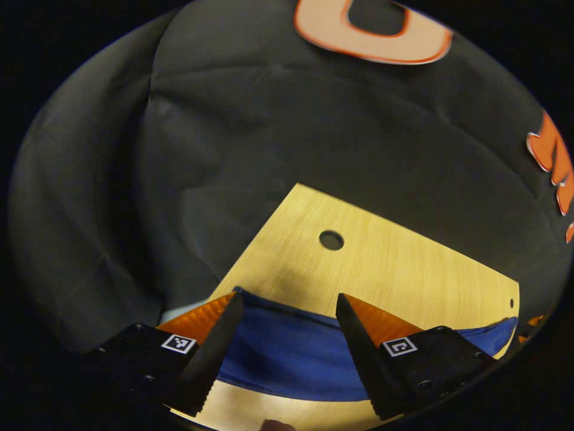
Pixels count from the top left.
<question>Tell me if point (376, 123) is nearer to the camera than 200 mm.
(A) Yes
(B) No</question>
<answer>(B)</answer>
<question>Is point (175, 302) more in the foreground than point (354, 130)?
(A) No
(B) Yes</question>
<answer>(A)</answer>
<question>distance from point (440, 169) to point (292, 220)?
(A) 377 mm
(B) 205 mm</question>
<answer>(A)</answer>
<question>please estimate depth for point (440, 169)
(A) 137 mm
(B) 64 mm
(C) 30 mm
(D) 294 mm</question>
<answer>(D)</answer>
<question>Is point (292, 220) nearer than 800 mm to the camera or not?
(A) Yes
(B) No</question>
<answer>(A)</answer>
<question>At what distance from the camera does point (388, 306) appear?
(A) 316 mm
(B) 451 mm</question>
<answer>(A)</answer>
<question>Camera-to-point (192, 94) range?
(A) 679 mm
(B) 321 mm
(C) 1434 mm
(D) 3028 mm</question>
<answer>(B)</answer>
